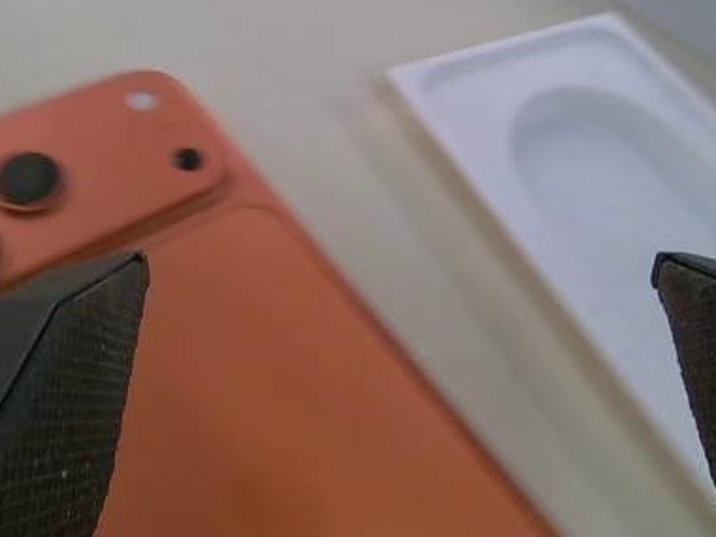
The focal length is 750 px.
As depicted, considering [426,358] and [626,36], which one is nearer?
[426,358]

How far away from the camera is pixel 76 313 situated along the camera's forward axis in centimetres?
7.8

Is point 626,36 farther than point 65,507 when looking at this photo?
Yes

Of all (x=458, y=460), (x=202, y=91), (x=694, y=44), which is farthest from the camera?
(x=694, y=44)

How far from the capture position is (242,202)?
16.5cm

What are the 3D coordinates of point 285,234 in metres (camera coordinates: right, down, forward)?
(-0.016, -0.008, 0.165)

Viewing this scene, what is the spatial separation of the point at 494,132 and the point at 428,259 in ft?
0.164

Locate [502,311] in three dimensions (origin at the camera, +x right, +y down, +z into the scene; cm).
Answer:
(3.4, 1.0, 17.8)

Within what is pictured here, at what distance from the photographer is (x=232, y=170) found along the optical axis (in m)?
0.169

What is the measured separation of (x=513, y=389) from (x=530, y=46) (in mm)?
119

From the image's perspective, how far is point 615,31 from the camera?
24.3 centimetres

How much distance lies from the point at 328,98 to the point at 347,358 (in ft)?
0.274

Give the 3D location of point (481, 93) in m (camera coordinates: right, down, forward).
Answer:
(0.036, -0.052, 0.216)

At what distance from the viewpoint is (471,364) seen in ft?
0.552

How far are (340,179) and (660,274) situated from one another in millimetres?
100

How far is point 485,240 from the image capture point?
0.189 meters

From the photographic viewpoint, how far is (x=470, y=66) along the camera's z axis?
0.222m

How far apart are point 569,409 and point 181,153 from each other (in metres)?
0.104

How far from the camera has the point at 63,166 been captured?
0.154 meters

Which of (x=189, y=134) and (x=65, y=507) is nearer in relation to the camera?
(x=65, y=507)

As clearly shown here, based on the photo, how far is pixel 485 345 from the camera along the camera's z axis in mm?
172

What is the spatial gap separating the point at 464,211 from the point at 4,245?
0.109 metres

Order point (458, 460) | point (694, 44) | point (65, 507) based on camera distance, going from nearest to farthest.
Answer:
point (65, 507) < point (458, 460) < point (694, 44)
